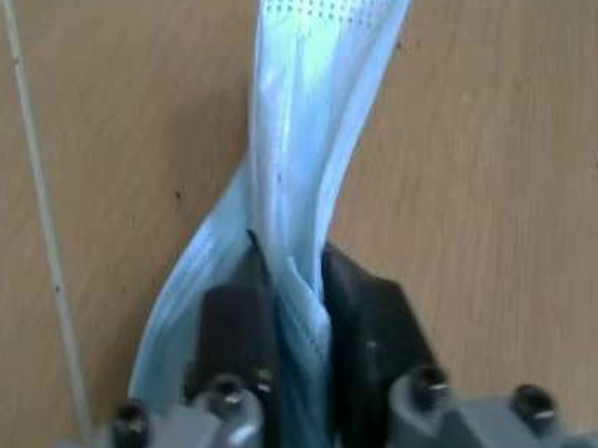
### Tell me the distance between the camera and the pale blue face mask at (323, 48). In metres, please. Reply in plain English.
The pale blue face mask at (323, 48) lies at roughly 0.146 metres from the camera.

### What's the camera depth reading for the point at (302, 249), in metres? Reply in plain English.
Along the camera's viewing axis, the point at (302, 249) is 0.127 metres out.

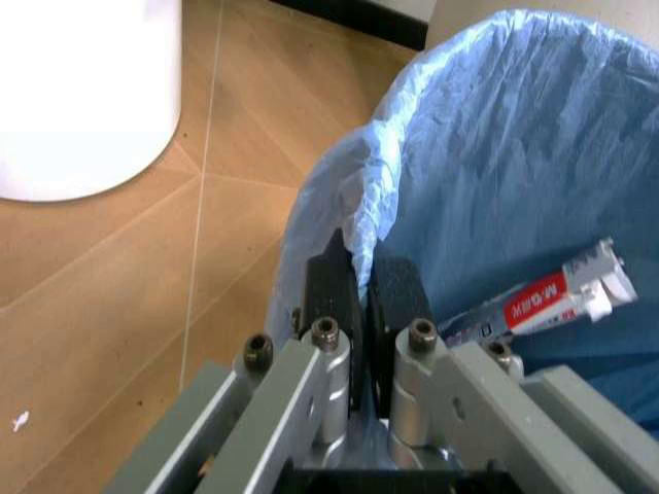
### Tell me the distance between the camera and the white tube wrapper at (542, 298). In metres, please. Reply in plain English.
The white tube wrapper at (542, 298) lies at roughly 0.195 metres from the camera.

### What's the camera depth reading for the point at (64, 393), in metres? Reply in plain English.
Along the camera's viewing axis, the point at (64, 393) is 0.353 metres out.

